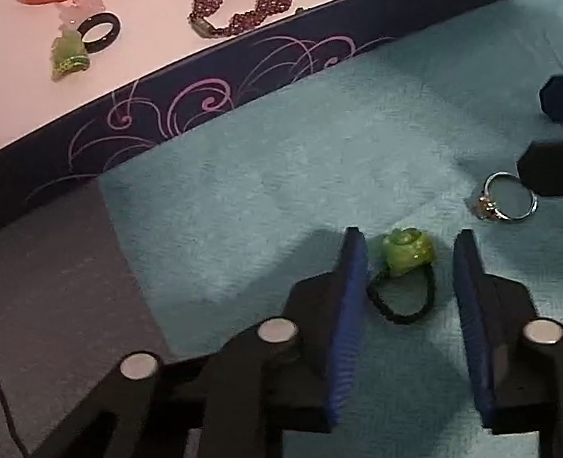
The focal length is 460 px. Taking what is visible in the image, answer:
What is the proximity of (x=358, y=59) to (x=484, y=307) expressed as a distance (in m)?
0.114

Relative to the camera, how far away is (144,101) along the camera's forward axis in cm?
13.4

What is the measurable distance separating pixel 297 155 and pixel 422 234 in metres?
0.049

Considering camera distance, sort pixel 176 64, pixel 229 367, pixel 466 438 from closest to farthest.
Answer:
pixel 229 367 → pixel 466 438 → pixel 176 64

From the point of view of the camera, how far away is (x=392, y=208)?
0.448 ft

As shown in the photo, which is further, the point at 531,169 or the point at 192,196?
the point at 192,196

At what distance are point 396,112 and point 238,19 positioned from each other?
7.8cm

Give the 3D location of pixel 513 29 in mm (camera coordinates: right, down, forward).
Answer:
(97, -84, 164)

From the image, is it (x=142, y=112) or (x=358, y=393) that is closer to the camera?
(x=358, y=393)

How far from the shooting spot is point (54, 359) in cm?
12.7

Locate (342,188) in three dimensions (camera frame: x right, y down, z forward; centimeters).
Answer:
(1.9, -1.3, 14.1)

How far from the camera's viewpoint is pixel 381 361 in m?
0.118

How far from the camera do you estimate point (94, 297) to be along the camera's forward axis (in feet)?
0.441

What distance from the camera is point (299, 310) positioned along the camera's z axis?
0.100 meters

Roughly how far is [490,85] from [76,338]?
0.168 meters

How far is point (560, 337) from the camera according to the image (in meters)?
0.070

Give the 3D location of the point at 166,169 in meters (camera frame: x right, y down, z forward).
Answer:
(-0.039, -0.018, 0.151)

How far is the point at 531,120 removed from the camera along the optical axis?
0.144 meters

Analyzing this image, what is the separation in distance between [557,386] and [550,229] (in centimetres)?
8.1

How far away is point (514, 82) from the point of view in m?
0.152

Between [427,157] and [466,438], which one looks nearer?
[466,438]

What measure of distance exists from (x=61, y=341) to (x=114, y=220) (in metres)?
0.043

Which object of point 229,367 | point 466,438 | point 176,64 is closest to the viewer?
point 229,367
